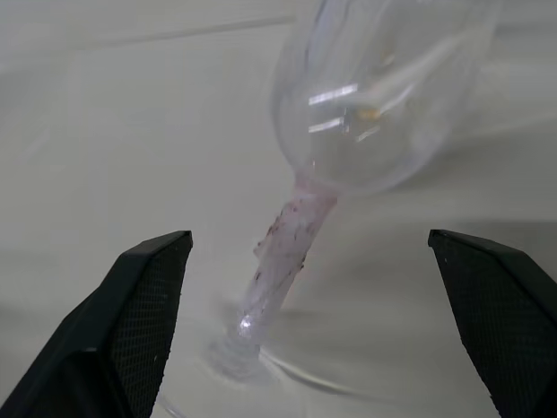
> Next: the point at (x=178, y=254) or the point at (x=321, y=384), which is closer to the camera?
the point at (x=178, y=254)
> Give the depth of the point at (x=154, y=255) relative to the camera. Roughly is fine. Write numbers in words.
eight centimetres
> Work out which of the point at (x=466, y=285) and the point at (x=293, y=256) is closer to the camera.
the point at (x=466, y=285)
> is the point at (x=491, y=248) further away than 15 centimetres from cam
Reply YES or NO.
NO
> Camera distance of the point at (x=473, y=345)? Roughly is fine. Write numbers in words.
eight centimetres
